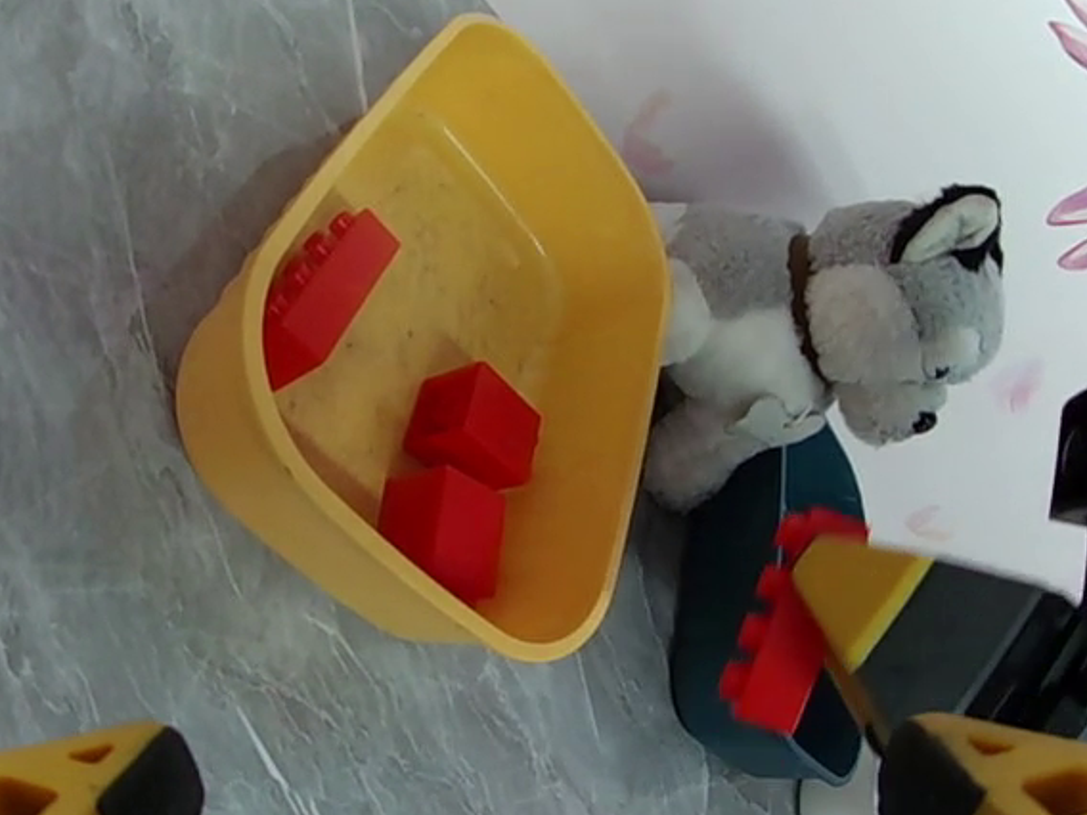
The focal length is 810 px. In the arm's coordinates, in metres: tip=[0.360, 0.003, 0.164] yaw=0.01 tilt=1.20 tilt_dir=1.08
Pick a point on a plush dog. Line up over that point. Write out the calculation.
Plush dog: pixel (816, 328)
Going straight down, the gripper lands at: (94, 721)
Error right in the picture ≈ 0.233 m
Error up in the picture ≈ 0.185 m
Picture right, in the arm's axes = (cos(yaw), sin(yaw)) = (cos(0.01), sin(0.01)) = (1.000, 0.010)
Picture up, in the arm's axes = (-sin(yaw), cos(yaw)) = (-0.010, 1.000)
Move = error right · picture right + error up · picture up = 0.233 · (1.000, 0.010) + 0.185 · (-0.010, 1.000) = (0.231, 0.187) m
New position = tip + move = (0.360, 0.003) + (0.231, 0.187) = (0.591, 0.190) m
Length of the move = √(0.231² + 0.187²) = 0.297 m
Lined up to begin with (within 0.02 m)? 0.297 ≥ 0.02, so no
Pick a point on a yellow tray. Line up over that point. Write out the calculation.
Yellow tray: pixel (567, 165)
Going straight down, the gripper lands at: (94, 721)
Error right in the picture ≈ 0.153 m
Error up in the picture ≈ 0.265 m
Picture right, in the arm's axes = (cos(yaw), sin(yaw)) = (cos(0.01), sin(0.01)) = (1.000, 0.010)
Picture up, in the arm's axes = (-sin(yaw), cos(yaw)) = (-0.010, 1.000)
Move = error right · picture right + error up · picture up = 0.153 · (1.000, 0.010) + 0.265 · (-0.010, 1.000) = (0.150, 0.267) m
New position = tip + move = (0.360, 0.003) + (0.150, 0.267) = (0.510, 0.270) m
Length of the move = √(0.150² + 0.267²) = 0.306 m
Lined up to begin with (within 0.02 m)? 0.306 ≥ 0.02, so no
